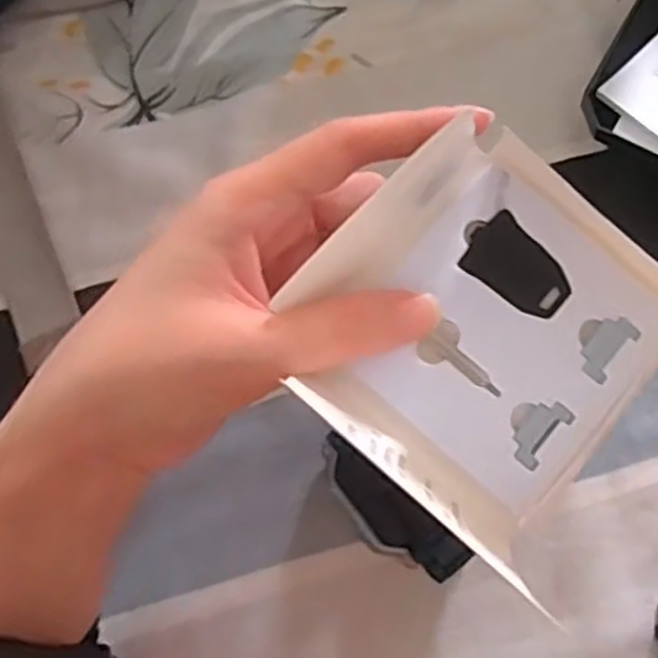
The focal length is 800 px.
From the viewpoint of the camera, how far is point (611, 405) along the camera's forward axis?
237mm

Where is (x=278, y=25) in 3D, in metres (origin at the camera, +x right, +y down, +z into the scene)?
(-0.024, -0.141, 0.364)

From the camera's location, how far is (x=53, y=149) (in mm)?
368

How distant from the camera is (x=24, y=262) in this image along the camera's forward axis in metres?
0.363

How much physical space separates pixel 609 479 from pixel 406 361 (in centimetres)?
10.2

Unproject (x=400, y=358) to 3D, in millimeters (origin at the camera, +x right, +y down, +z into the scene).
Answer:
(21, 8, 238)

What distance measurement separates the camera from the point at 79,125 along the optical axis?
0.369 m

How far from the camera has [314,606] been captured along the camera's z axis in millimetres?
303

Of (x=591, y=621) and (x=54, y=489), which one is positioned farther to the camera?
(x=591, y=621)

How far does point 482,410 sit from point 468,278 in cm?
3.9

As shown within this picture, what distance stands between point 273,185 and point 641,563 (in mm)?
181

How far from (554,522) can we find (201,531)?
126 mm

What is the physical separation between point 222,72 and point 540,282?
195 millimetres

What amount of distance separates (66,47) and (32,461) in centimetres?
22.4

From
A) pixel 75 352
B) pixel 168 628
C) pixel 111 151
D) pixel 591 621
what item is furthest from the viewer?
pixel 111 151

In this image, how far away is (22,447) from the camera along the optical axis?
23.4 centimetres

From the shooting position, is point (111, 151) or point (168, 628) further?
point (111, 151)

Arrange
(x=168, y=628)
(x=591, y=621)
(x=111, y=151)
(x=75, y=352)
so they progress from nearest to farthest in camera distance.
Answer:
(x=75, y=352) → (x=591, y=621) → (x=168, y=628) → (x=111, y=151)

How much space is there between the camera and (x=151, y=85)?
0.370 metres

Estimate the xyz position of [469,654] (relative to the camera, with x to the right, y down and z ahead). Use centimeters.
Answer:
(4.9, 10.8, 28.7)

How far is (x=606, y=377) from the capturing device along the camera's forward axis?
0.237m

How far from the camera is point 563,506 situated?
0.286m
